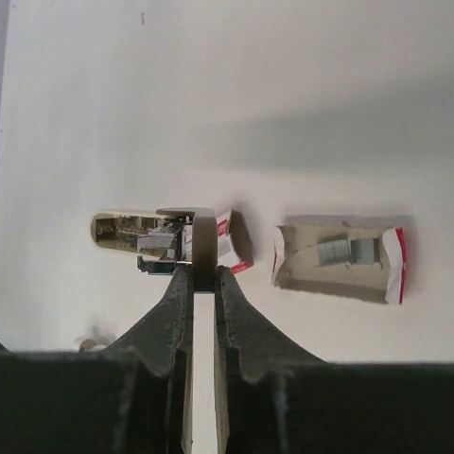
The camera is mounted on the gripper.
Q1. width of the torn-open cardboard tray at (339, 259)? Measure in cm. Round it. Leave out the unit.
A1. 4

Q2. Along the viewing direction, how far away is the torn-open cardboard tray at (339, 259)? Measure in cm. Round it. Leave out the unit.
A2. 22

